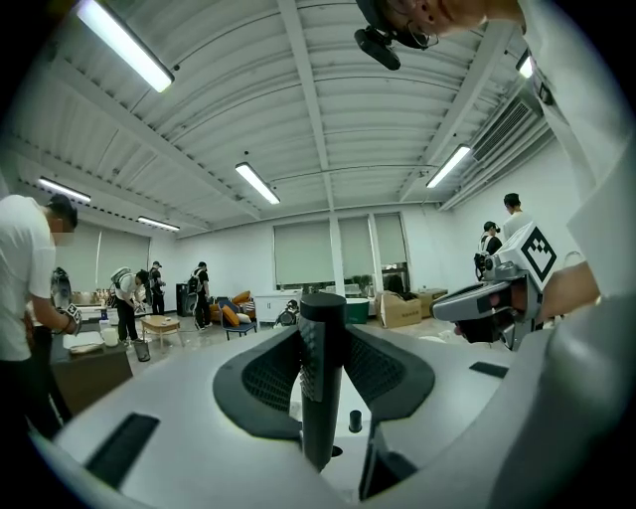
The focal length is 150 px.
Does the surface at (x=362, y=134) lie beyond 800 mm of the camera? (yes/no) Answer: yes
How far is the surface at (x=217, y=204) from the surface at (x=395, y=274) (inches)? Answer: 179.8 in
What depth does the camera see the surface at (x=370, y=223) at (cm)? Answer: 362.1 cm
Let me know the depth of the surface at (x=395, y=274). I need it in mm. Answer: 3481 mm
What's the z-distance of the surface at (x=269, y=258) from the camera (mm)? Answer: 3777 mm
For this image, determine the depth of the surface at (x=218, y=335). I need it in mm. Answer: 2413 mm
